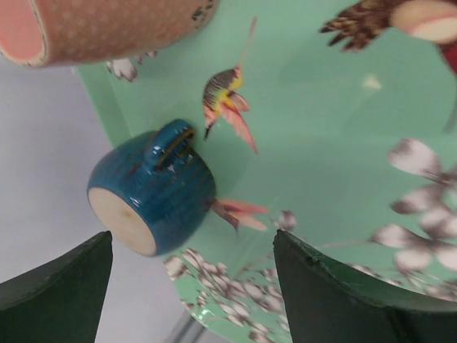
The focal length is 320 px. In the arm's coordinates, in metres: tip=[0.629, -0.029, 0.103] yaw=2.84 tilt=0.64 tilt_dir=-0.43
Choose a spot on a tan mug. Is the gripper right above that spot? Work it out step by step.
Tan mug: at (37, 33)
Where the gripper would land: (269, 153)
Gap right in the picture ≈ -0.050 m
Gap up in the picture ≈ 0.085 m
Picture right, in the arm's axes = (cos(yaw), sin(yaw)) = (cos(2.84), sin(2.84)) = (-0.955, 0.297)
Picture up, in the arm's axes = (-sin(yaw), cos(yaw)) = (-0.297, -0.955)
Move = gap right × picture right + gap up × picture up = -0.050 × (-0.955, 0.297) + 0.085 × (-0.297, -0.955) = (0.023, -0.096) m
Goal = tip + move = (0.629, -0.029) + (0.023, -0.096) = (0.652, -0.125) m
Distance to move = √(0.023² + (-0.096)²) = 0.099 m
Lined up (within 0.02 m)? 0.099 ≥ 0.02, so no
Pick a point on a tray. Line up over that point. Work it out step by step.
Tray: at (350, 172)
Where the gripper would land: (269, 153)
Gap right in the picture ≈ 0.046 m
Gap up in the picture ≈ 0.008 m (as if seen from straight overhead; perspective puts the point's pixel below the landing spot)
Picture right, in the arm's axes = (cos(yaw), sin(yaw)) = (cos(2.84), sin(2.84)) = (-0.955, 0.297)
Picture up, in the arm's axes = (-sin(yaw), cos(yaw)) = (-0.297, -0.955)
Move = gap right × picture right + gap up × picture up = 0.046 × (-0.955, 0.297) + 0.008 × (-0.297, -0.955) = (-0.046, 0.006) m
Goal = tip + move = (0.629, -0.029) + (-0.046, 0.006) = (0.583, -0.023) m
Distance to move = √((-0.046)² + 0.006²) = 0.046 m
Lined up already (within 0.02 m)? 0.046 ≥ 0.02, so no
